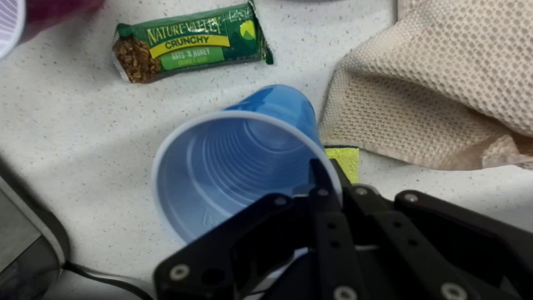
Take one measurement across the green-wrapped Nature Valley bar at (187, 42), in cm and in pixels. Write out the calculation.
Real span ≈ 12.6 cm
Opposite edges: (113, 53), (262, 31)
Span in the image = √((262 − 113)² + (53 − 31)²) = 151 px
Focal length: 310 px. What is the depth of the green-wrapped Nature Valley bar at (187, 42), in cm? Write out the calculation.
Distance from the camera = focal length × real span / span in the image = 310 × 12.6 / 151 = 25.9 cm
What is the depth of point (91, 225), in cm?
37.1
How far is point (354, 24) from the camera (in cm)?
25.3
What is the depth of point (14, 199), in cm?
30.1
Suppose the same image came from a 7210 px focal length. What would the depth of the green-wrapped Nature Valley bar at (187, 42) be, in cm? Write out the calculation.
Distance from the camera = focal length × real span / span in the image = 7210 × 12.6 / 151 = 601.6 cm
